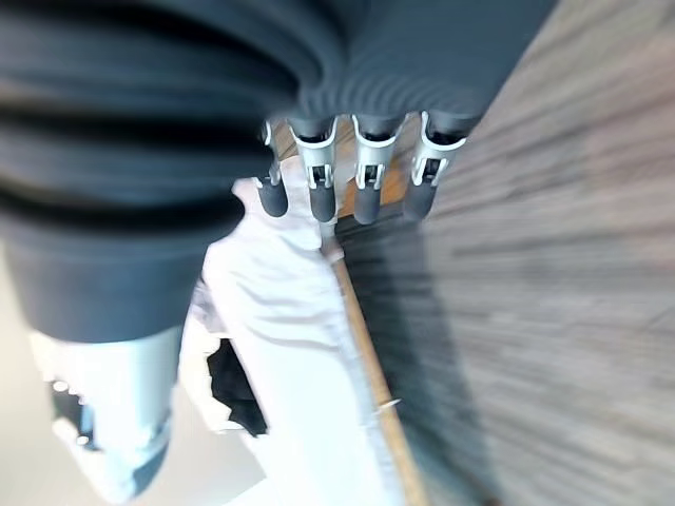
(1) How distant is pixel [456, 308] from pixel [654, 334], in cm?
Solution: 40.0 centimetres
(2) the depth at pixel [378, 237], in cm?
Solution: 107.5 centimetres
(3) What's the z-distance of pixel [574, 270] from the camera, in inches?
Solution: 25.1 inches
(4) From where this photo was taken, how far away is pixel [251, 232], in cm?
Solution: 71.3 centimetres
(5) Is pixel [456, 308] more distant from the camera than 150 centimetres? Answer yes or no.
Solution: no
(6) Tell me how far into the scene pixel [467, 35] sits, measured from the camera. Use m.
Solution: 0.063 metres
